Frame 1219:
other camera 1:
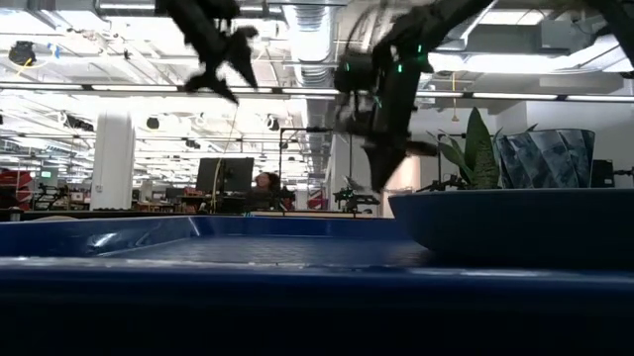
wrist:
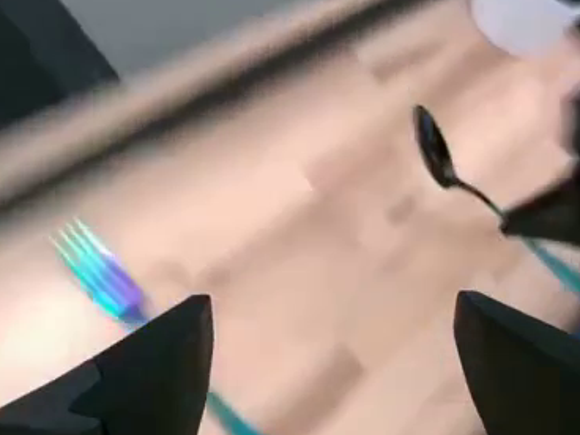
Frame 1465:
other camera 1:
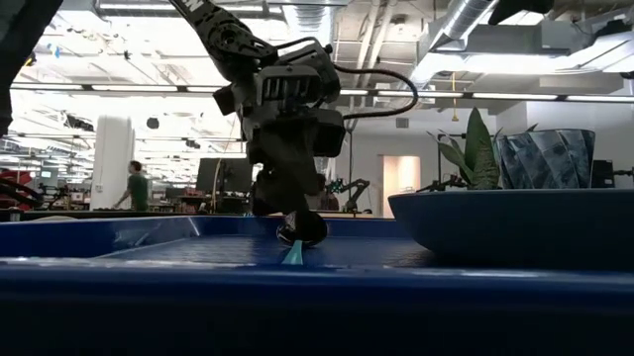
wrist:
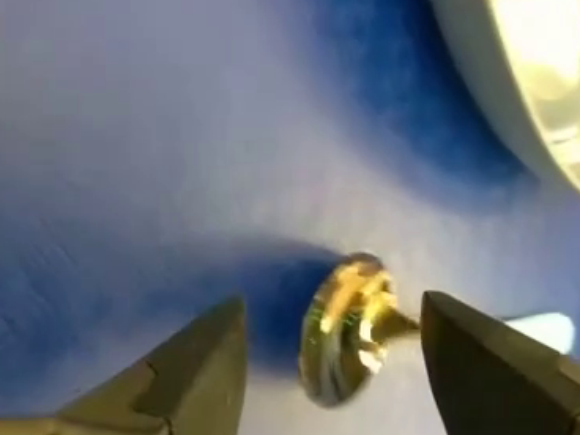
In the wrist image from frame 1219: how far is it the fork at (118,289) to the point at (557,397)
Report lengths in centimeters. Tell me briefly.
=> Somewhere around 29.9cm.
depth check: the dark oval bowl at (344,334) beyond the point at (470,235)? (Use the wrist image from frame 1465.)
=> No.
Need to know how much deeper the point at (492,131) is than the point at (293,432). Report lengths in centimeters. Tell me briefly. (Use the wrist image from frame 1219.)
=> About 14.9cm.
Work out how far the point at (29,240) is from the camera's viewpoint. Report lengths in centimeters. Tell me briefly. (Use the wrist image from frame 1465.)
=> About 9.9cm from the camera.
